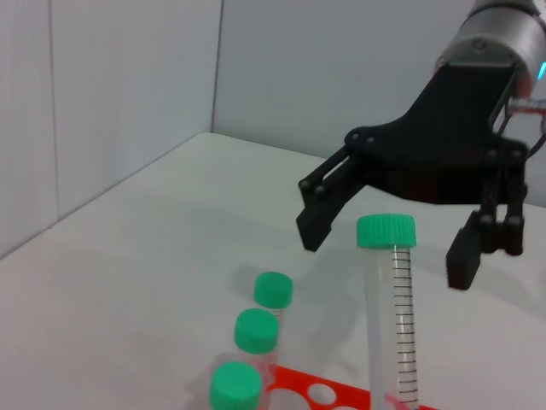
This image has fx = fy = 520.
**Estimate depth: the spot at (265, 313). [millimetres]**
250 millimetres

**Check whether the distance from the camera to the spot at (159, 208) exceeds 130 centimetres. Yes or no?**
No

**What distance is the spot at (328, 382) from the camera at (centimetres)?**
31 centimetres

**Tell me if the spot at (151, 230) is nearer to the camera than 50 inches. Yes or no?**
Yes

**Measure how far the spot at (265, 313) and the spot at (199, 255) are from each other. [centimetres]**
26 centimetres

